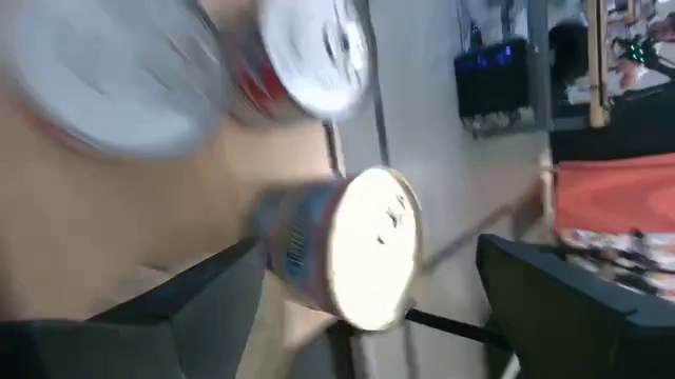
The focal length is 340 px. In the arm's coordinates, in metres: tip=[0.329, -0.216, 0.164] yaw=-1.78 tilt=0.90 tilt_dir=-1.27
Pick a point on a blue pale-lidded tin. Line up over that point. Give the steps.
Blue pale-lidded tin: pixel (359, 247)
Spot straight below the gripper: (199, 229)
Offset right in the picture ≈ 0.041 m
Offset up in the picture ≈ -0.007 m
Picture right, in the arm's axes = (cos(yaw), sin(yaw)) = (cos(-1.78), sin(-1.78)) = (-0.208, -0.978)
Picture up, in the arm's axes = (-sin(yaw), cos(yaw)) = (0.978, -0.208)
Move = offset right · picture right + offset up · picture up = 0.041 · (-0.208, -0.978) + (-0.007) · (0.978, -0.208) = (-0.015, -0.039) m
Goal = tip + move = (0.329, -0.216) + (-0.015, -0.039) = (0.314, -0.255) m
Distance to move = √((-0.015)² + (-0.039)²) = 0.042 m
Lined up already (within 0.02 m)? 0.042 ≥ 0.02, so no
